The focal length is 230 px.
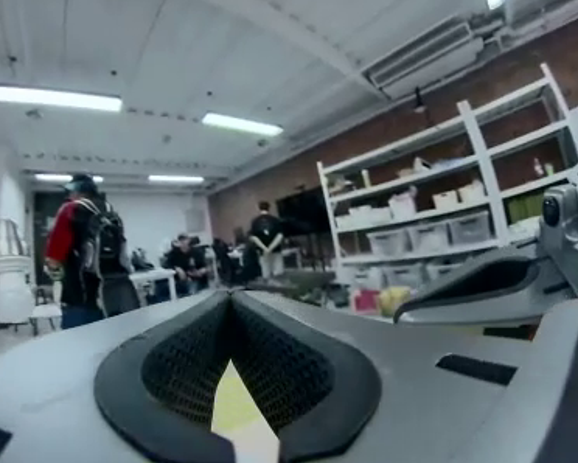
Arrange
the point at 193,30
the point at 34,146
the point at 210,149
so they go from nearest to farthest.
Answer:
1. the point at 193,30
2. the point at 34,146
3. the point at 210,149

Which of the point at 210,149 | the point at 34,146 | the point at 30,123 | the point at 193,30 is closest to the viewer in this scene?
the point at 193,30

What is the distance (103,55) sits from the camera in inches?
50.54

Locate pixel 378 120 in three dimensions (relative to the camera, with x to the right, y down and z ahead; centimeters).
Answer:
(149.1, -167.8, 350.3)

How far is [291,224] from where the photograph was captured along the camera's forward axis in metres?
4.432

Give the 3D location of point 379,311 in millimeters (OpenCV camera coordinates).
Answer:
(1073, 946, 2834)

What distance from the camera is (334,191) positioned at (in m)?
3.415

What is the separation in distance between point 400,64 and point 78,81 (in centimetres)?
371.4

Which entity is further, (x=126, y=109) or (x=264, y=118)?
(x=264, y=118)

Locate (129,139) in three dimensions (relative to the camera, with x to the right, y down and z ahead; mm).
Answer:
(-2504, -1416, 2960)

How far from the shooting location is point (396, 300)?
2700 millimetres

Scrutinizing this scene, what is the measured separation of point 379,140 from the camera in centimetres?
354.6

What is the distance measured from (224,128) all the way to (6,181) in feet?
12.239

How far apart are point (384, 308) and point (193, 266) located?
8.159 feet

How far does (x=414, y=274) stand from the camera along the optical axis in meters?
2.829

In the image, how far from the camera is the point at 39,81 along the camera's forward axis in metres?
1.176

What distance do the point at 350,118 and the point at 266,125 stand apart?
5.442 ft

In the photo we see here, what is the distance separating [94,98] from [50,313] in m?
1.855

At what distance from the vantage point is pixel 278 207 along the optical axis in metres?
4.569

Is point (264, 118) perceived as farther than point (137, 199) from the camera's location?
No

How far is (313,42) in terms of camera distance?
5.924 ft

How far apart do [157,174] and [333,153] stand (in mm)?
3557

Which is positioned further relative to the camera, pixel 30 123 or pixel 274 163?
pixel 274 163
